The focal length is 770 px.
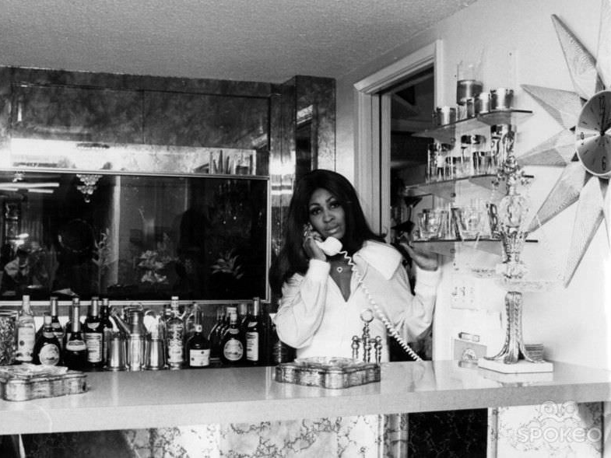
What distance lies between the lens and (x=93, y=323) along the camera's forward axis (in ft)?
12.4

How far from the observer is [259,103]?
4.28m

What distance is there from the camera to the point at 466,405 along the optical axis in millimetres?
1906

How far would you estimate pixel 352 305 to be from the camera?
10.2 ft

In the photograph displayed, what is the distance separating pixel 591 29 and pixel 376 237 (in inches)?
53.8

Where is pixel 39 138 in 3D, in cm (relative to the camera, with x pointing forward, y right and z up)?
(397, -137, 47)

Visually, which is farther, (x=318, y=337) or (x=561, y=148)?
(x=318, y=337)

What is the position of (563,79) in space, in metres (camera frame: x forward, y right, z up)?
(2.34, 0.78, 0.45)

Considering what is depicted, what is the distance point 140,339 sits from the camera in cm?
370

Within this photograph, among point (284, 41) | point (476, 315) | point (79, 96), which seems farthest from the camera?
point (79, 96)

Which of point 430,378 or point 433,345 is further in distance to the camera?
point 433,345

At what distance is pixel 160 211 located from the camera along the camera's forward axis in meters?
4.05

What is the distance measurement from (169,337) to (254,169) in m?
1.06

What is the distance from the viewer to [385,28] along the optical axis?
10.4 ft

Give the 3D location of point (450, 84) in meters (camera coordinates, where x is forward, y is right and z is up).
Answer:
(3.01, 0.57, 0.57)

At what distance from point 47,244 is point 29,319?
2.12 ft

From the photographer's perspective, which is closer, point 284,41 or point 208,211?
point 284,41

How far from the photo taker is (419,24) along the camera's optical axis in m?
3.11

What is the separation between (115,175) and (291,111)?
3.30 ft

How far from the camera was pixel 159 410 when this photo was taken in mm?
1595

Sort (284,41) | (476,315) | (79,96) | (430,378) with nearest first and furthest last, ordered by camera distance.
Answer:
(430,378) → (476,315) → (284,41) → (79,96)

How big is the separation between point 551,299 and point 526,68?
76 cm

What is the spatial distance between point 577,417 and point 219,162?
2550 millimetres
